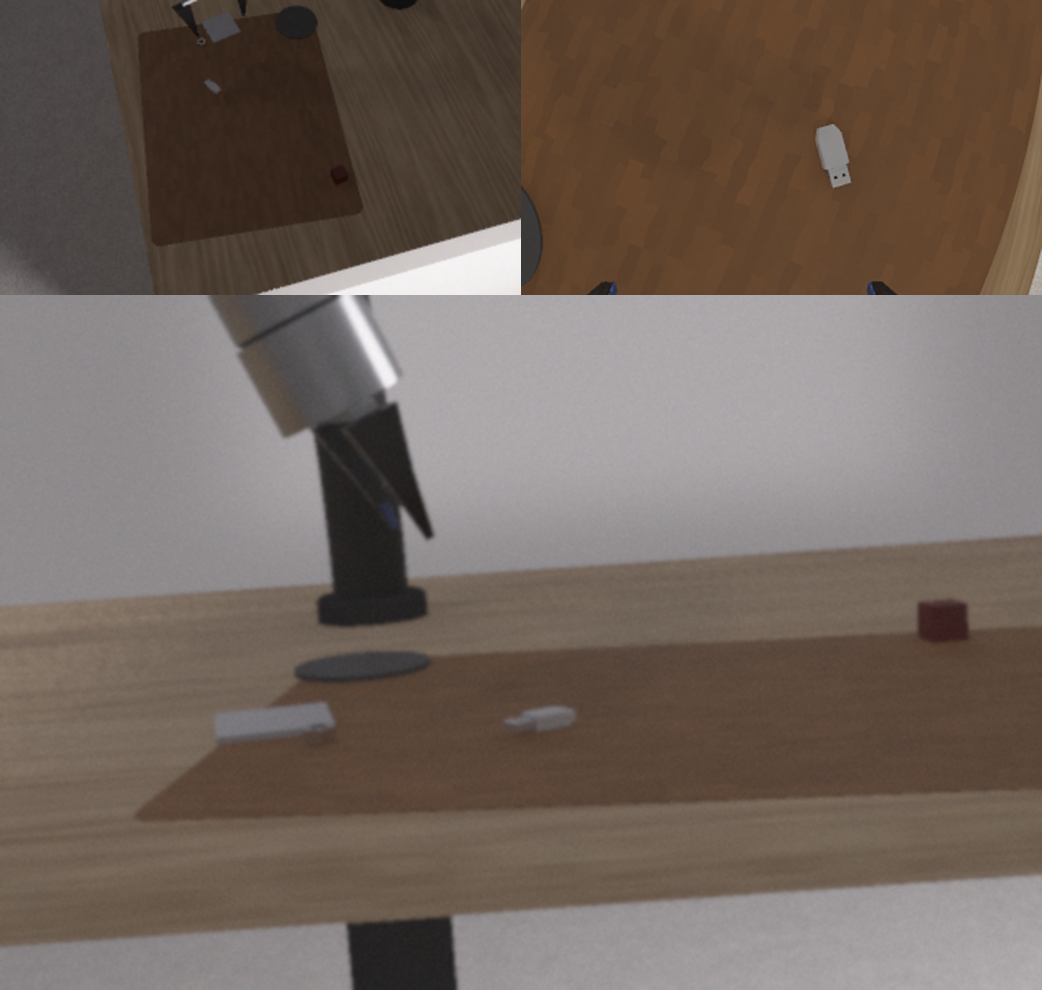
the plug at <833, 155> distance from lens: 9 inches
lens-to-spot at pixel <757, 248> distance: 10 inches
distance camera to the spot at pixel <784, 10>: 10 inches
